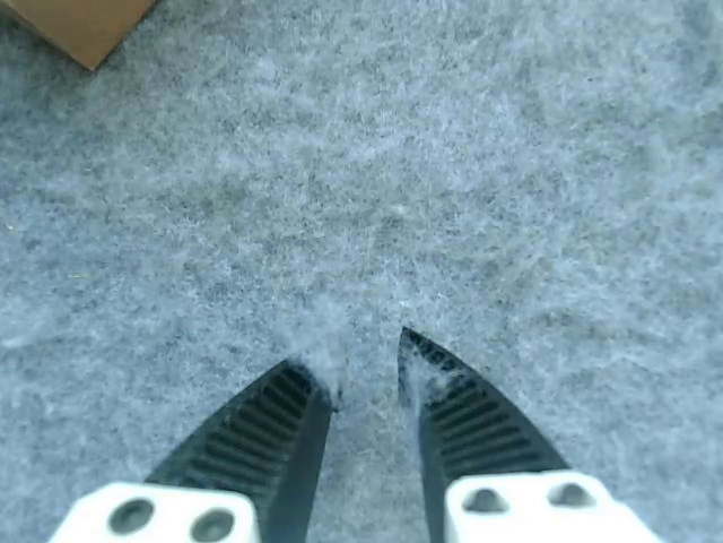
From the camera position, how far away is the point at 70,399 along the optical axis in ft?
0.458

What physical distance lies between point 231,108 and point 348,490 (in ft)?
0.352

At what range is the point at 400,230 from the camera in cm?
13.6

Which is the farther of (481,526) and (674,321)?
(674,321)

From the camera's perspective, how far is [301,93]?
0.141 metres

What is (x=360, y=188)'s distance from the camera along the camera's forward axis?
0.137 metres

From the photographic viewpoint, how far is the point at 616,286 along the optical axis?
0.131m

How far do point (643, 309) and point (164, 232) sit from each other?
0.128m

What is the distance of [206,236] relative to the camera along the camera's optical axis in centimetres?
14.0

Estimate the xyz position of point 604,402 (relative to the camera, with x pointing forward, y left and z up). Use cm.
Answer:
(12.9, -6.1, -3.3)

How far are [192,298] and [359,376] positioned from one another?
50mm

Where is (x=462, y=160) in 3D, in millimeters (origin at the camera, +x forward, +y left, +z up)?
(136, -27, 29)

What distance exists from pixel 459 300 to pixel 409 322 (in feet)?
0.047

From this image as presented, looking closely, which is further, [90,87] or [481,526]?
[90,87]

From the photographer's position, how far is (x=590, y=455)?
5.05 inches

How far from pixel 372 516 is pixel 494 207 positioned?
8.6 cm

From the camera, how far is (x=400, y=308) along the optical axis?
0.134m

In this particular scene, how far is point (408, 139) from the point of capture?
137mm

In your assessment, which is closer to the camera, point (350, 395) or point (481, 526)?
point (481, 526)

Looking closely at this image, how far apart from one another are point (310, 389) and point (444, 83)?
0.287ft

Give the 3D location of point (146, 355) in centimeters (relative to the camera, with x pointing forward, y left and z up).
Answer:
(13.9, 5.8, -2.3)
